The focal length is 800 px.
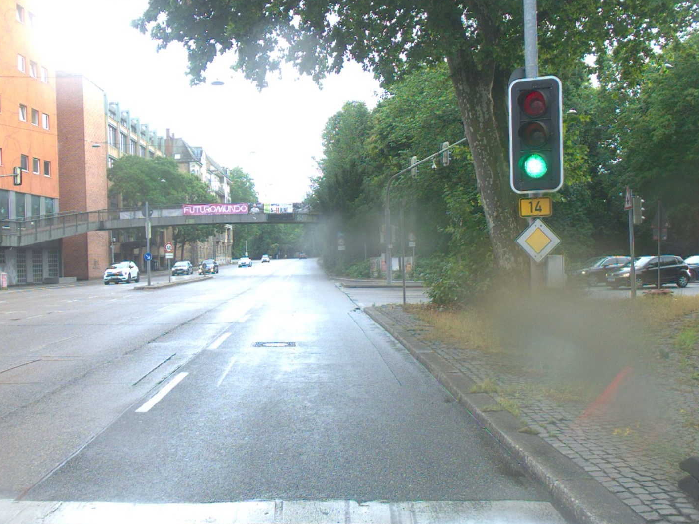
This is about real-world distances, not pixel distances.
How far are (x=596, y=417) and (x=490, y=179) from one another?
15.9 meters

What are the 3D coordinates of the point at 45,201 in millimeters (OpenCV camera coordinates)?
(-26488, -5047, 68171)

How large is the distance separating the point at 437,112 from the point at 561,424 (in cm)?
4644

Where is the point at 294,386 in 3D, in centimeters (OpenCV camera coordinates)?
(-67, 144, 964)

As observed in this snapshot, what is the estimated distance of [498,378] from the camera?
28.8 ft

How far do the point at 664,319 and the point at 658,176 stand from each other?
158 ft

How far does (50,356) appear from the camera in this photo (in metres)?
12.8

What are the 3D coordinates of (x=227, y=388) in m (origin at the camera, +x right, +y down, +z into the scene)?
(-1.46, 1.45, 9.52)

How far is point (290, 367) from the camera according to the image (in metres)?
11.4

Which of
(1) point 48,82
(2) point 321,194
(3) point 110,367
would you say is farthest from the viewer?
(1) point 48,82

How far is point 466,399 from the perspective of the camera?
8.66 m

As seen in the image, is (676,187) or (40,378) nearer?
(40,378)

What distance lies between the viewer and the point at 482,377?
9.67 metres

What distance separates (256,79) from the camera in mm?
25368

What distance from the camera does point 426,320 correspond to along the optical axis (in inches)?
693

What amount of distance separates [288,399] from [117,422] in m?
2.01

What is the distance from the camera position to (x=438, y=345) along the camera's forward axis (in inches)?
505

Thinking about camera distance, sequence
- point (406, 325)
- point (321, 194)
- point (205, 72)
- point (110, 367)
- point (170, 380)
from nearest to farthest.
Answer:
point (170, 380) < point (110, 367) < point (406, 325) < point (205, 72) < point (321, 194)

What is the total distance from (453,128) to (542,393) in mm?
47470

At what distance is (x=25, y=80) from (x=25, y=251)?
13.6m

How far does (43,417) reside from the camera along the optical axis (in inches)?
301

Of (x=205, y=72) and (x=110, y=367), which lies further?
(x=205, y=72)

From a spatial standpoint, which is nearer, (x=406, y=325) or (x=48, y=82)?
(x=406, y=325)
